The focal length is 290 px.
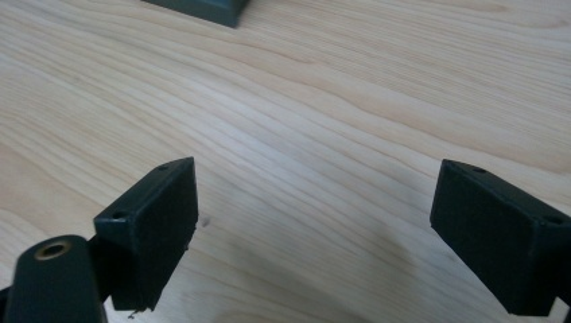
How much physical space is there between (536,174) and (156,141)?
0.576ft

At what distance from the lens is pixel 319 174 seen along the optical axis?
0.434 ft

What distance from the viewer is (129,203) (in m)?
0.066

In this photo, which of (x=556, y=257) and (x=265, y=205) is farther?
(x=265, y=205)

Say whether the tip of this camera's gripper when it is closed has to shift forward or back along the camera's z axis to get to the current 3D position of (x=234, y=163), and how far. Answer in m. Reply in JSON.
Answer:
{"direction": "forward", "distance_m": 0.024}

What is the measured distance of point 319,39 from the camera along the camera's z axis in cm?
17.5

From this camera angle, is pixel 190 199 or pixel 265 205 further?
pixel 265 205

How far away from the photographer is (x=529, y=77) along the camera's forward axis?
0.154 meters

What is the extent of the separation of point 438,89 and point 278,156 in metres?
0.092

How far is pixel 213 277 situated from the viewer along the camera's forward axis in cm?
11.2

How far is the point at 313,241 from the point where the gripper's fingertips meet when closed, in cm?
2.6

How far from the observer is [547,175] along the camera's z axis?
12.7cm

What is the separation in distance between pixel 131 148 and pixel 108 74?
58 mm

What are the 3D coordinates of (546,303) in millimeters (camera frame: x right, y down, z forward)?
(57, 31, 64)

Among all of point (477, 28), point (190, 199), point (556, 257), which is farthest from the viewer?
point (477, 28)

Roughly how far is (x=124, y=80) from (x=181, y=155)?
0.217ft

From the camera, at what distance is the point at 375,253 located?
114 mm

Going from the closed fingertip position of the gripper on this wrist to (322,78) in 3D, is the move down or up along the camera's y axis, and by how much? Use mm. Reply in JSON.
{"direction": "up", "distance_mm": 52}

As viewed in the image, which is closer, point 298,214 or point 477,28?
point 298,214

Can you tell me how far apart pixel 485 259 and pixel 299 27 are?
0.158m

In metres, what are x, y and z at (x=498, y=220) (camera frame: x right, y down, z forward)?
(0.051, 0.014, 0.069)

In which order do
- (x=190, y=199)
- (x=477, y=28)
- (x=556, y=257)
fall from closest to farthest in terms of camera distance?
(x=556, y=257) < (x=190, y=199) < (x=477, y=28)

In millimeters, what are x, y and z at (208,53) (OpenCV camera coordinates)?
(-46, -65, 174)

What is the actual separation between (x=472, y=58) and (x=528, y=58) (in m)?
0.030

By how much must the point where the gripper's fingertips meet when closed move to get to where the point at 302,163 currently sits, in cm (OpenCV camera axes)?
(-0.1, -0.5, 2.3)

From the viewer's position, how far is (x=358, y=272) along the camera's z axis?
0.111 metres

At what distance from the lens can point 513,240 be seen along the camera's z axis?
6.5 cm
